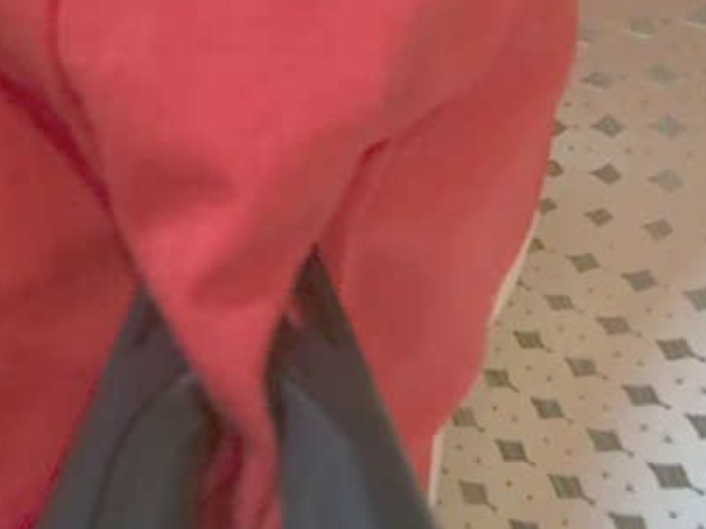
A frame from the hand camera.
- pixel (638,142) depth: 18.8 cm
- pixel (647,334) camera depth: 19.1 cm
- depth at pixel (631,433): 18.5 cm
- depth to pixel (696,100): 17.4 cm
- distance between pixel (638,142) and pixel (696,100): 1.7 cm
